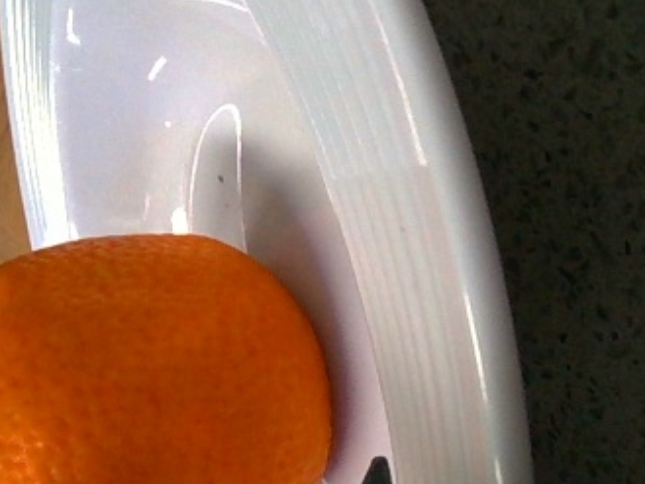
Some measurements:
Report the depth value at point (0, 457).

about 11.8 cm

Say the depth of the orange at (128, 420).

about 12.1 cm

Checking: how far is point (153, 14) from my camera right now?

about 15.8 cm

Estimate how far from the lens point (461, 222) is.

about 6.1 cm

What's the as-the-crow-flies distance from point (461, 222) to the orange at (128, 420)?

about 7.9 cm

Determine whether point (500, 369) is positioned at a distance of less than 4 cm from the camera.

nope

